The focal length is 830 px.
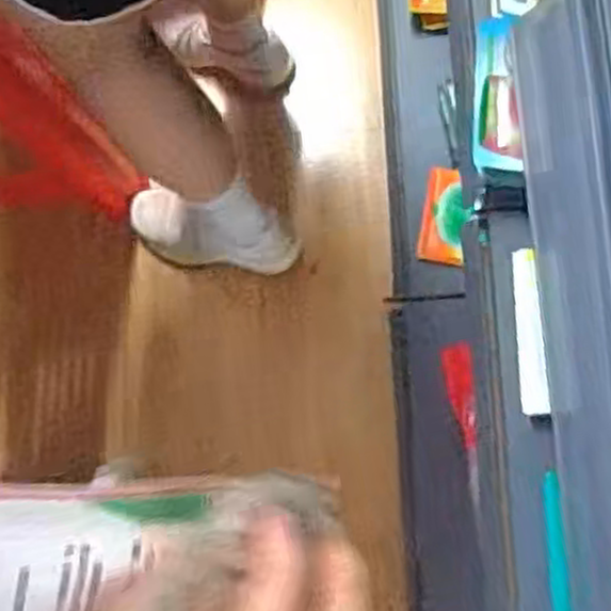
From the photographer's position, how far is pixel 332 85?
1.871m

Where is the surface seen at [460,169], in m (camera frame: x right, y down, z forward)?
(0.205, -0.183, 1.076)

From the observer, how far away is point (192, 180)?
99.6 centimetres

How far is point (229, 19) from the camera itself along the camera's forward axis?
1200mm

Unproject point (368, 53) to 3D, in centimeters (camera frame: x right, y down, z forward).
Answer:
(14.0, -56.1, 179.8)

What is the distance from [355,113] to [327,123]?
68mm

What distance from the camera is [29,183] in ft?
3.888

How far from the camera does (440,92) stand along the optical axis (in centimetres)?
111.0

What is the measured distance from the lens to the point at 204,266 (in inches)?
48.62

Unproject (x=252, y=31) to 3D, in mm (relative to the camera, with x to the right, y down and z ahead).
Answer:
(-77, -406, 1211)

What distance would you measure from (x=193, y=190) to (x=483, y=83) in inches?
17.48

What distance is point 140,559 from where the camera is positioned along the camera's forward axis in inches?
10.32

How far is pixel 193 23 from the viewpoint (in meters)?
1.212

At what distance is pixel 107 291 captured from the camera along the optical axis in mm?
1259
